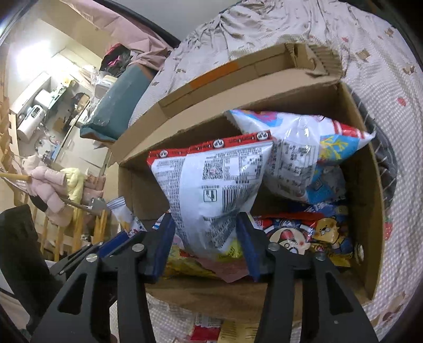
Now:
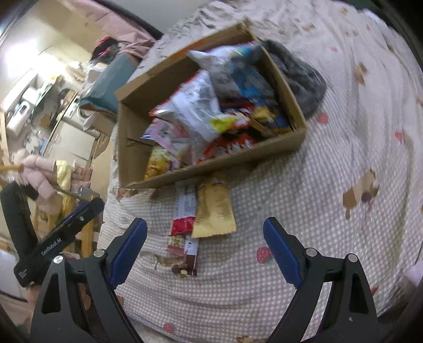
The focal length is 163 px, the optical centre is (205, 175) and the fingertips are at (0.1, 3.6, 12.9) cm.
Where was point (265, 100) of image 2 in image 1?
[334, 207]
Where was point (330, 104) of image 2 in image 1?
[397, 202]
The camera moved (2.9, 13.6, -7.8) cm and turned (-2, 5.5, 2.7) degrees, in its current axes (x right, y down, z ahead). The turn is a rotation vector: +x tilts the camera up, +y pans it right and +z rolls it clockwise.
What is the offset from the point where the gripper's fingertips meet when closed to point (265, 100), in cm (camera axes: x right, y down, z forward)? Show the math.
Same point in image 1: (334, 207)
Lens distortion: too large to triangulate
Depth by eye ≈ 21.4 cm
Right of the camera ≈ 9.0 cm
Down from the camera ≈ -11.3 cm
Offset = (right, down, depth) - fingertips = (9.0, -11.3, 21.4) - (0.1, 3.6, 12.9) = (8.9, -14.9, 8.5) cm
Would the fingertips close on that exact spot? no
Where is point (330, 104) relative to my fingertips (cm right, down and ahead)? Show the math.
Same point in image 1: (397, 202)
Lens distortion: too large to triangulate
Depth by eye ≈ 18.6 cm
Right of the camera ≈ 20.3 cm
Down from the camera ≈ -11.5 cm
Offset = (right, down, depth) - fingertips = (20.3, -11.5, 18.6) - (0.1, 3.6, 12.9) = (20.2, -15.1, 5.7) cm
Would the fingertips close on that exact spot? no
